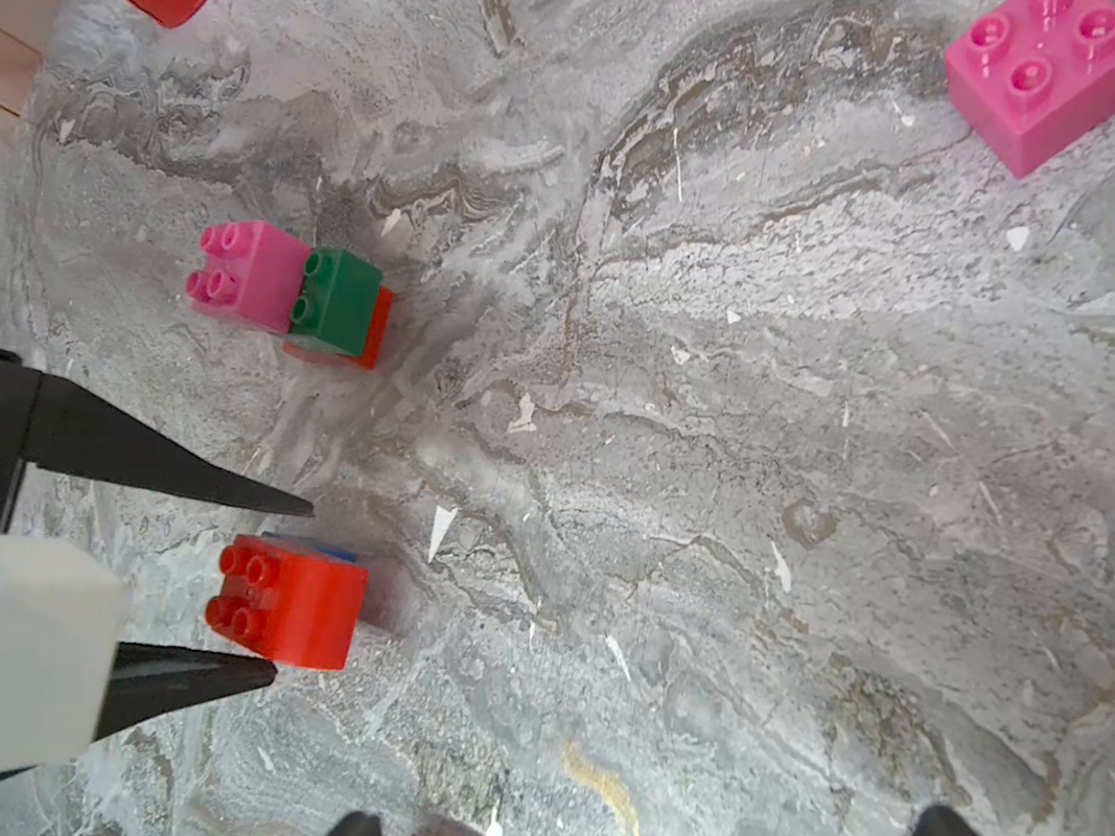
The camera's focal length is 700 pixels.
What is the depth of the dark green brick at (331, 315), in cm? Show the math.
Physical size ≈ 3.5 cm
Endpoints: (322, 350), (349, 252)
Size in pixels = √((349 - 322)² + (350 - 252)²) = 102 px
Distance = focal length × physical size / size in pixels = 700 × 3.5 / 102 = 24.0 cm
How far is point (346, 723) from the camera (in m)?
0.256
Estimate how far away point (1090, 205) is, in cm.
17.4
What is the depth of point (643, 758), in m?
0.200
